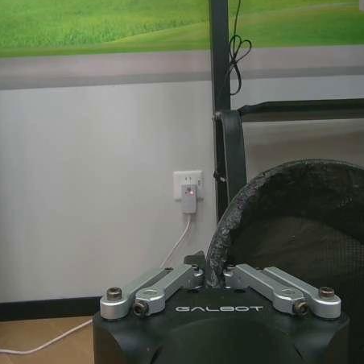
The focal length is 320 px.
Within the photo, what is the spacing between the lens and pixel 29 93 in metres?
0.900

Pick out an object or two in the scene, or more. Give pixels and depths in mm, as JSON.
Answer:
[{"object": "wall socket", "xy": [187, 178], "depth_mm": 927}]

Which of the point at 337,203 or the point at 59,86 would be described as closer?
the point at 337,203

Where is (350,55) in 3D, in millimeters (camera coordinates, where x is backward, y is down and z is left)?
(-906, -368, -489)

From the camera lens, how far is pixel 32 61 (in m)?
0.890

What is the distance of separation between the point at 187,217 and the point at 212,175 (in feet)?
0.470

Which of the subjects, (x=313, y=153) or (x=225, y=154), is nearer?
(x=225, y=154)

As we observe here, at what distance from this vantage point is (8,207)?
938 millimetres

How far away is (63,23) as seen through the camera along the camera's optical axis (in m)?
0.880

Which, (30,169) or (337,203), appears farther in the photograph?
(30,169)

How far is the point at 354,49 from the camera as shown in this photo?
2.967ft

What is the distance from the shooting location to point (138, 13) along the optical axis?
880mm

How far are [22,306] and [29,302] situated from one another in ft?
0.073

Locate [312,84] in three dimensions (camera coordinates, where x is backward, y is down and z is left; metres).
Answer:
(-0.914, -0.282, -0.378)

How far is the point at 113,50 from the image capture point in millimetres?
890

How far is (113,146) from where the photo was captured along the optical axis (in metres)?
0.923

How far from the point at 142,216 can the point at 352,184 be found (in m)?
0.753

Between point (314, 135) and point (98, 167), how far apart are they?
0.641m
